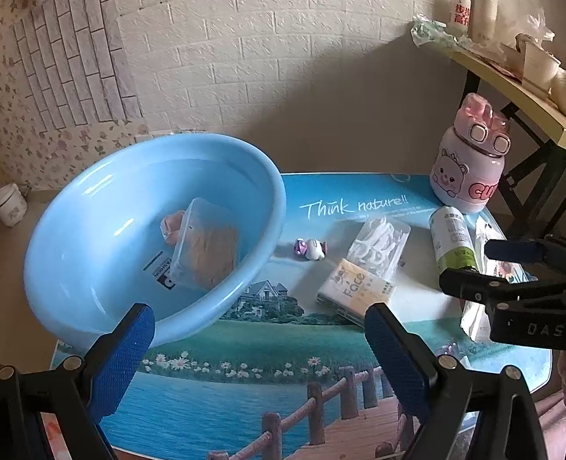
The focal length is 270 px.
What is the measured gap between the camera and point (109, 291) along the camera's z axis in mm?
240

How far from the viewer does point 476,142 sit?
0.841 feet

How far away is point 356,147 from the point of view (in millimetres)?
867

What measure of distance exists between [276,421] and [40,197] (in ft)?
5.935

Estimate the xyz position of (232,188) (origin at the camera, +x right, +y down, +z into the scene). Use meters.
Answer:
(-0.054, -0.045, 0.284)

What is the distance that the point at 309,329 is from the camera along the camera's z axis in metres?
0.231

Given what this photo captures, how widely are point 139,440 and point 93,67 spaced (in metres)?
1.052

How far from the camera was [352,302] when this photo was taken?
0.224m

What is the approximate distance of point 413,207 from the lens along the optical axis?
0.341 meters

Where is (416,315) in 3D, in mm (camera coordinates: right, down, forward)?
(134, 84, 235)

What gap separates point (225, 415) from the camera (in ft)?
0.575

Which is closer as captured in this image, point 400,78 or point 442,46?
point 442,46

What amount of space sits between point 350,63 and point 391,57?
12.7 cm

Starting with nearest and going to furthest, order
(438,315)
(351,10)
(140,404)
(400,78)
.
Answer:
1. (140,404)
2. (438,315)
3. (351,10)
4. (400,78)

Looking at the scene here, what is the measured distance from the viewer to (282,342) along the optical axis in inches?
8.76

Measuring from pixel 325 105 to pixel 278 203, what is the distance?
2.245ft

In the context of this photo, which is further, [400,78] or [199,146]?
[400,78]

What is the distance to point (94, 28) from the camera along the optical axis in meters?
0.532

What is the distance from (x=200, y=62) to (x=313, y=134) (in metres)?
0.427

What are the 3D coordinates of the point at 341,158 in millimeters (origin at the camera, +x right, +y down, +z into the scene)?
(207, -247, 907)

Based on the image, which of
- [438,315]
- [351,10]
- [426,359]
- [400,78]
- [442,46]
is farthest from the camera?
[400,78]

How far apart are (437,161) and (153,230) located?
392 mm

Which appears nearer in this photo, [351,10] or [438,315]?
[438,315]
